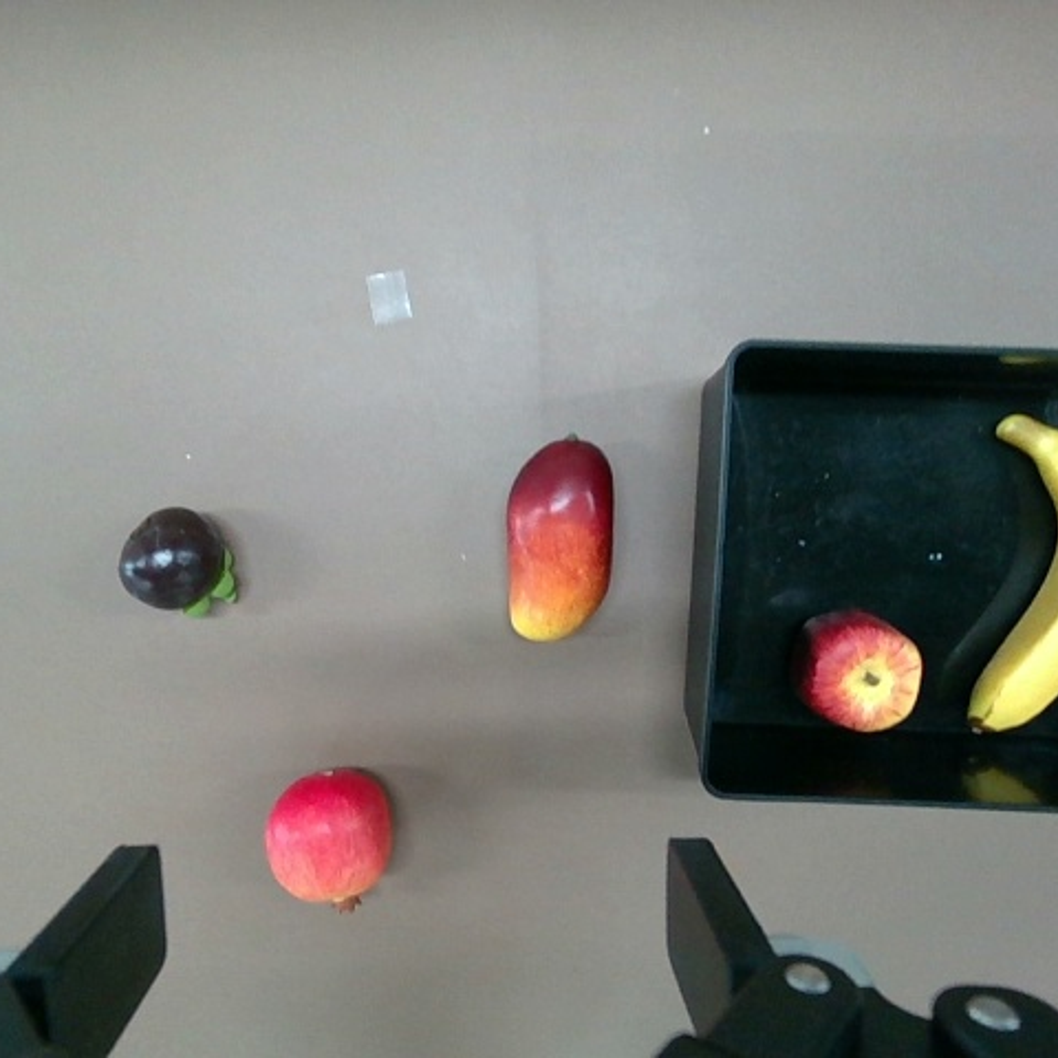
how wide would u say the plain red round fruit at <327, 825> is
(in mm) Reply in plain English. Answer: The plain red round fruit at <327, 825> has a width of 76 millimeters.
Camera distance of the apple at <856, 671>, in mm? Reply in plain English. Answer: The camera sees the apple at <856, 671> at a depth of 476 millimeters.
